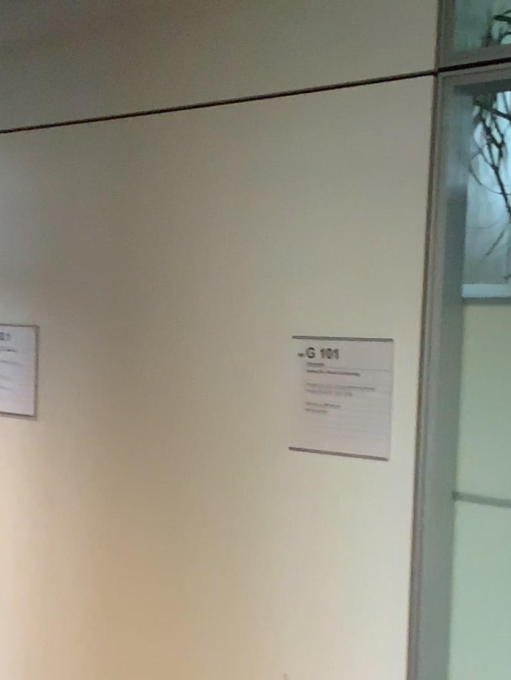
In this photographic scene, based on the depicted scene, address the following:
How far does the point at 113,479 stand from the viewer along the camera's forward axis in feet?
7.01

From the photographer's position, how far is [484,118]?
1945mm

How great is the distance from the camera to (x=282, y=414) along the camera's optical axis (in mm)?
1871

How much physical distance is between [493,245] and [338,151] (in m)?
0.37

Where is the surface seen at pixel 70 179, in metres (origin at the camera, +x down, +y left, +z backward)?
(-0.35, 0.41, -2.22)

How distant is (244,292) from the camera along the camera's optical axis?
6.32 ft

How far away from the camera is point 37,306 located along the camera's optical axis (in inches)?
89.9

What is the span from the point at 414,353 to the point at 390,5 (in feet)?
1.97

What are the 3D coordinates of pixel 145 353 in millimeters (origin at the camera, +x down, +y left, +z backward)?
(28, 228, -2081)

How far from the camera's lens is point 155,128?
2075mm

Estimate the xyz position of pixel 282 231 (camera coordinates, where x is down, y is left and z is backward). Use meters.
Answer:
(-0.20, -0.05, -1.88)

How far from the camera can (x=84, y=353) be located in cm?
219

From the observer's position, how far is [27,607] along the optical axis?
7.54ft

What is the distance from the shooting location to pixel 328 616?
1.81m

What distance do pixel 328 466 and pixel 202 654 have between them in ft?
1.64

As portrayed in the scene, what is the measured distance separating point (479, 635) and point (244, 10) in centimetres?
124
